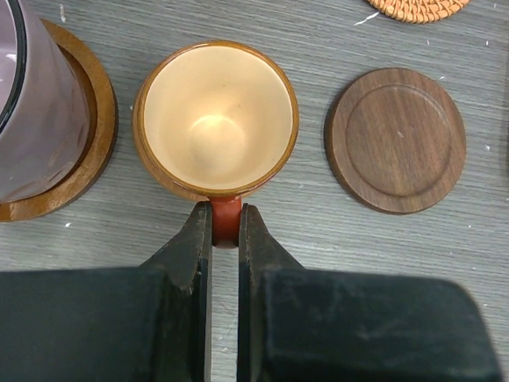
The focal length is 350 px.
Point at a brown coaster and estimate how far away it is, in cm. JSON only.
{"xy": [92, 136], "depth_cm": 18.0}
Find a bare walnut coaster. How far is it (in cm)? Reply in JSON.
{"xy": [397, 140], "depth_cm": 20.6}
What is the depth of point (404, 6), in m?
0.214
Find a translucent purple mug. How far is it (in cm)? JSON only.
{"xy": [0, 92], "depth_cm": 17.3}
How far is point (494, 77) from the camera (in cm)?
22.5
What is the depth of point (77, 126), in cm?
15.6
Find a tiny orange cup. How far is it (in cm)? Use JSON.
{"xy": [215, 118], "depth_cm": 14.1}
